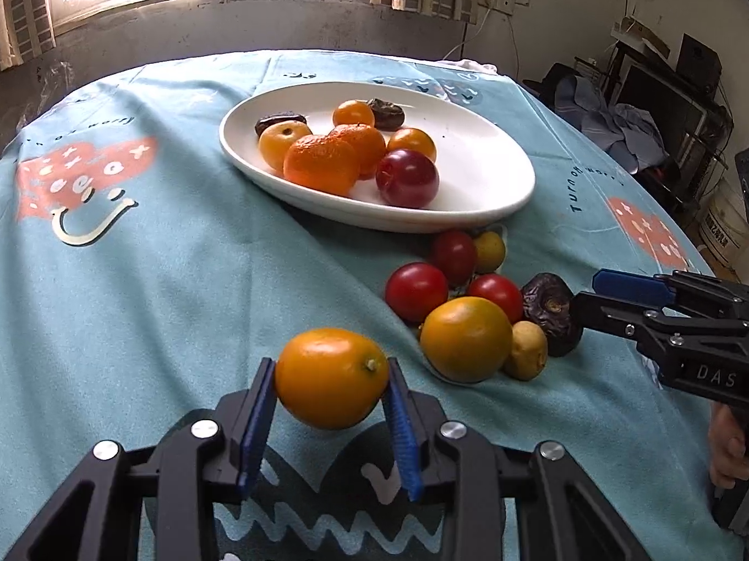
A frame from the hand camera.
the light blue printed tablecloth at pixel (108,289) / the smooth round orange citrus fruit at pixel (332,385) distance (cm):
14
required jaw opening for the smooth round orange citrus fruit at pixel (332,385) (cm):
3
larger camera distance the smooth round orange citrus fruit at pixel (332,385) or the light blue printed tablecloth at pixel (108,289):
light blue printed tablecloth
